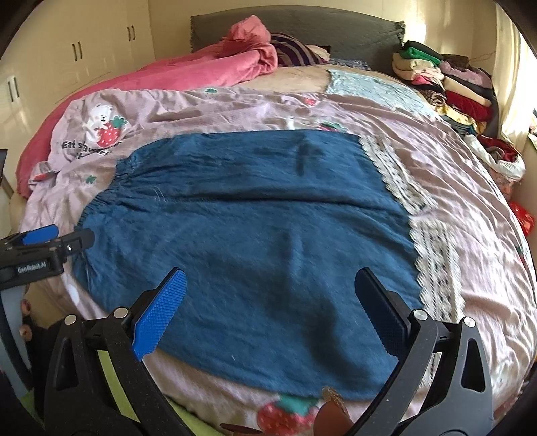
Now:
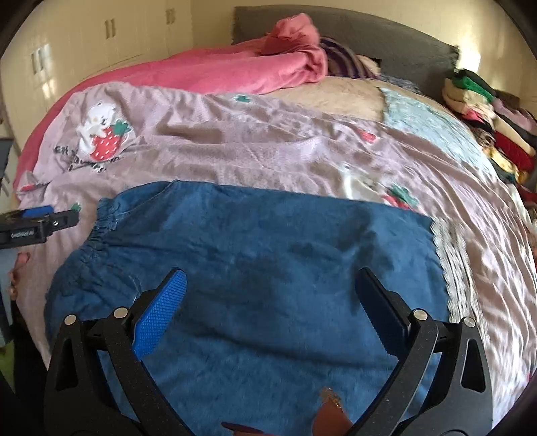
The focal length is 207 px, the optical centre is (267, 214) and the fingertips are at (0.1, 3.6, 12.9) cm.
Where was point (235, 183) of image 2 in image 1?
[215, 132]
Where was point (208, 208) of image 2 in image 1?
[200, 146]
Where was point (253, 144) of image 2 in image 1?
[224, 112]
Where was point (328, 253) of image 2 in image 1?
[278, 151]
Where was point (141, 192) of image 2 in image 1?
[150, 147]
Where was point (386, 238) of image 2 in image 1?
[318, 143]
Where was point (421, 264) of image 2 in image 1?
[350, 157]
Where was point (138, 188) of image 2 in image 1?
[147, 145]
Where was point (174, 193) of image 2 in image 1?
[175, 142]
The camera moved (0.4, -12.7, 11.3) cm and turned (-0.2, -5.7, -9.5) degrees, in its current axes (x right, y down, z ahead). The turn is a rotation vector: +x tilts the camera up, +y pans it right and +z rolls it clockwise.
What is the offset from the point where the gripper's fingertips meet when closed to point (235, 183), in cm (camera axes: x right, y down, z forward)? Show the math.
In image 1: (215, 132)
Lens distortion: too large to triangulate
Estimated depth ≈ 26.2 cm
Right of the camera ≈ -4.2 cm
Down from the camera ≈ -3.9 cm
From the fingertips = (right, down, depth) - fingertips = (-4.2, -3.9, 26.2) - (0.1, 3.6, 12.9) = (-4.3, -7.5, 13.3) cm
Between the fingers? no
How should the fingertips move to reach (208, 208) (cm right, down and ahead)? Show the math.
In image 1: (200, 146)
Lens distortion: too large to triangulate
Estimated depth ≈ 22.2 cm
Right of the camera ≈ -6.6 cm
Down from the camera ≈ -0.6 cm
From the fingertips = (right, down, depth) - fingertips = (-6.6, -0.6, 22.2) - (0.1, 3.6, 12.9) = (-6.7, -4.2, 9.3) cm
Between the fingers? no
